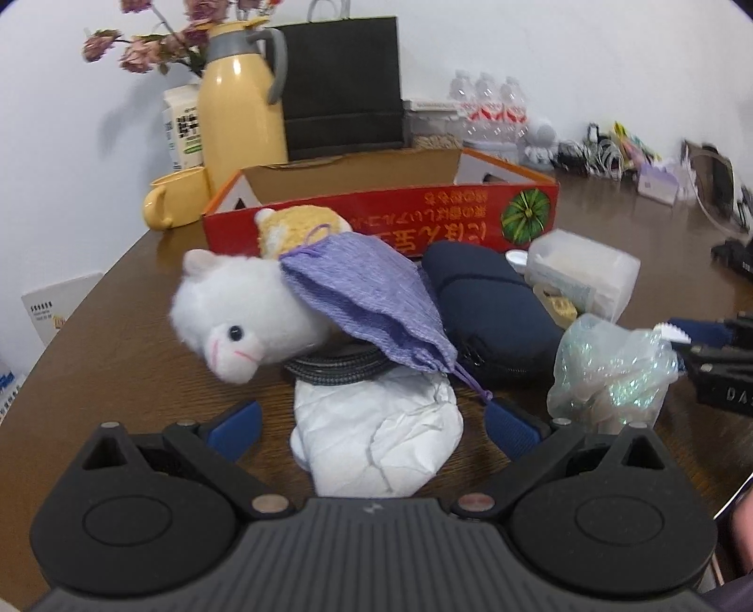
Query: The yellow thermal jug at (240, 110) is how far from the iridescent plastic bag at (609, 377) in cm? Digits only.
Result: 53.3
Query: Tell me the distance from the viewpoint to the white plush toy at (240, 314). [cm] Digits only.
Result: 14.7
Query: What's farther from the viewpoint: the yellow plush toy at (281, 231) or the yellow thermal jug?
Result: yellow thermal jug
